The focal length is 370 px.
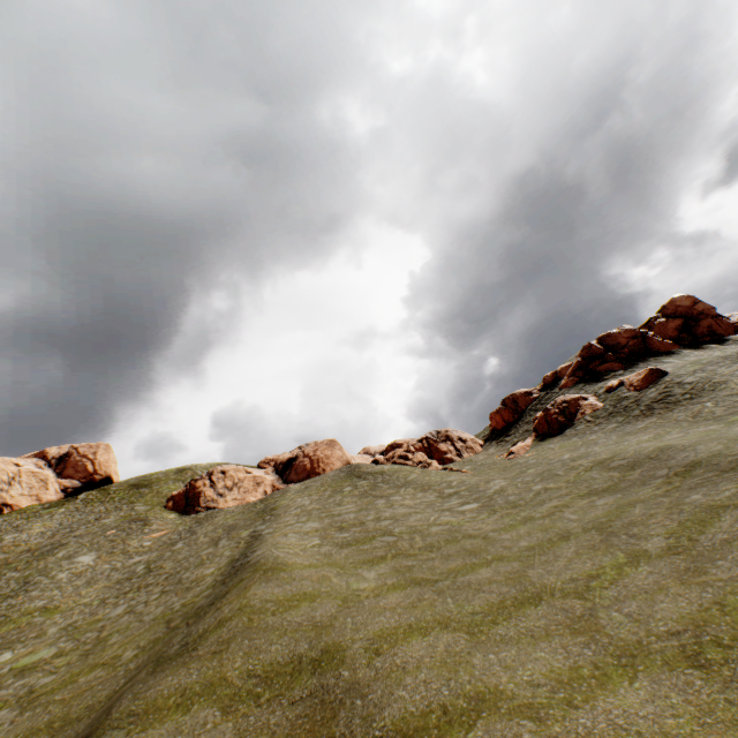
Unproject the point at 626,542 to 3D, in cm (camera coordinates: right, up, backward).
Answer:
(802, -540, -1148)

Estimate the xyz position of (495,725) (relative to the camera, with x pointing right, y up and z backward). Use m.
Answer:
(2.13, -6.01, -6.22)

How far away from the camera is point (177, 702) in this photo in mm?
9227

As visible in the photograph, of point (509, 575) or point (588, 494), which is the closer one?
point (509, 575)

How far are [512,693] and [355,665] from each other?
12.6 ft

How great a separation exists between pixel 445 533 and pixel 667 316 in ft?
151

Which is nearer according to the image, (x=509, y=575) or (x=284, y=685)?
(x=284, y=685)

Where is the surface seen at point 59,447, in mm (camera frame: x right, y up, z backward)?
(-56060, -14302, -66812)

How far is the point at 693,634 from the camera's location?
707cm

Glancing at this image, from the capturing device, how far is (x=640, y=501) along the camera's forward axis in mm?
13969

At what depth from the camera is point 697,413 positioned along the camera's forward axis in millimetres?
22328

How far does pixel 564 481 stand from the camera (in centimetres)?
2041

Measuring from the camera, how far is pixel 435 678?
7.72m

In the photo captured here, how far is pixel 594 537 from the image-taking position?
12570 mm

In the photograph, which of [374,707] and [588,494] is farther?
[588,494]

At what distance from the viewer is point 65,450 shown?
6688 cm

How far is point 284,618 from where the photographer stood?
11.8 metres

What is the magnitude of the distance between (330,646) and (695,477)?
14.0m

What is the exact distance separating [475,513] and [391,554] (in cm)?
632

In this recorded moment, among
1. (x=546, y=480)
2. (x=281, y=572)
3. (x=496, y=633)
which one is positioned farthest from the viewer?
(x=546, y=480)

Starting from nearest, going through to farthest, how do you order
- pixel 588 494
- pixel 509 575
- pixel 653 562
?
pixel 653 562, pixel 509 575, pixel 588 494

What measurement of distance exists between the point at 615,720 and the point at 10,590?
127 ft

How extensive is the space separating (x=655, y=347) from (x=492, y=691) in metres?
43.3
